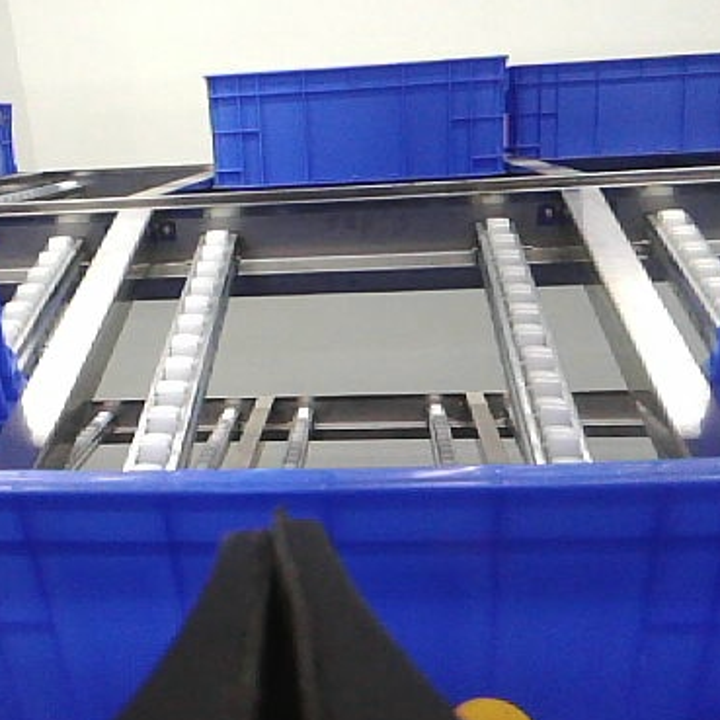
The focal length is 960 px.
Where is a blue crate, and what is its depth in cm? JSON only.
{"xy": [697, 104], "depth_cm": 173.6}
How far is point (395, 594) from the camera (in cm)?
42.7
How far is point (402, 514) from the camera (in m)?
0.404
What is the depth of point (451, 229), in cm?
106.6
